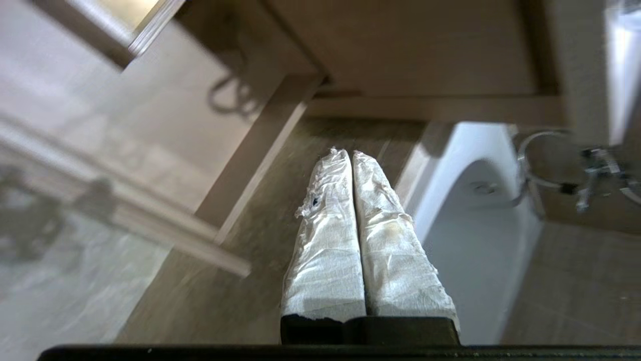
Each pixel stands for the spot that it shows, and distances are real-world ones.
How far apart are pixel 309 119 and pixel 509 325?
939 millimetres

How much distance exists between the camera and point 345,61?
20.70 inches

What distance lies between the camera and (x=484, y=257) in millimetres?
1026

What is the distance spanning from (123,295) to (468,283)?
3.286 ft

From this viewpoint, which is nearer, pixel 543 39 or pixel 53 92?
pixel 543 39

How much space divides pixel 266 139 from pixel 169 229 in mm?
266

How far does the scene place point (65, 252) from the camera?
2.387ft

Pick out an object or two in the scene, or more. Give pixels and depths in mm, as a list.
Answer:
- white basin-like fixture (475, 211): 988 mm
- dark floor (211, 301): 683 mm

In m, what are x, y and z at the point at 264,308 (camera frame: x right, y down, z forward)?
(-0.104, 0.231, 0.584)

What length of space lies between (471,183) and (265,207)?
55.6 centimetres

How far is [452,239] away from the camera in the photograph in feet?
3.618

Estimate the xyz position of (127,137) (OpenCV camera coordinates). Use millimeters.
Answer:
(-335, -73, 556)

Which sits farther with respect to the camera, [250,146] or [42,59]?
[250,146]

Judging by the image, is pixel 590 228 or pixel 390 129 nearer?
pixel 390 129

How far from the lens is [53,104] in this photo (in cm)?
48.6

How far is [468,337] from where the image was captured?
97.2 centimetres

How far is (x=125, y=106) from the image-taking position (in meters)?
0.546

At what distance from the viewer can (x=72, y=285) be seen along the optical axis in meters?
0.747
